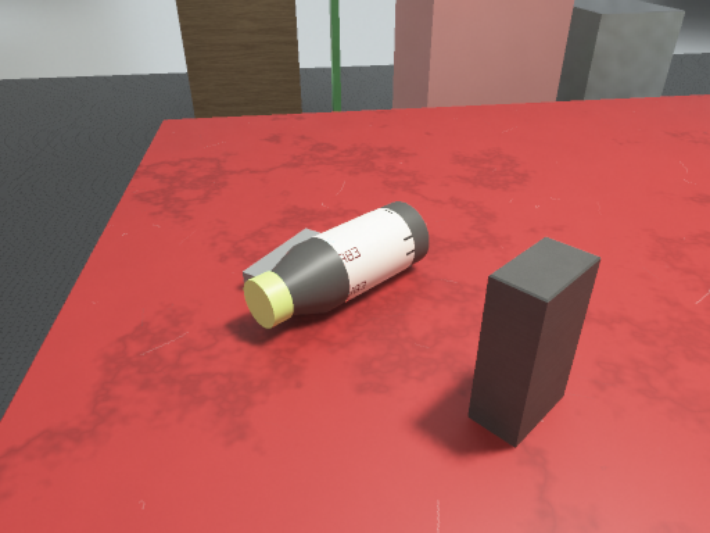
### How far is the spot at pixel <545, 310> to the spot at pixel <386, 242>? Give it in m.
0.145 m

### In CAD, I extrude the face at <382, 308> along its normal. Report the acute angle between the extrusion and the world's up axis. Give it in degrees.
0 deg

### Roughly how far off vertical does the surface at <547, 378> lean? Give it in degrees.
0 deg

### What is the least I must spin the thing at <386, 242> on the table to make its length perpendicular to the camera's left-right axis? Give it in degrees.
47 deg

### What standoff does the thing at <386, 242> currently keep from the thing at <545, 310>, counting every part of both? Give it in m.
0.098 m

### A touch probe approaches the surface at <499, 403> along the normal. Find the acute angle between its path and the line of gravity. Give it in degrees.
90 deg

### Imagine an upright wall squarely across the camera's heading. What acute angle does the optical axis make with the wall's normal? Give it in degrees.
32 deg

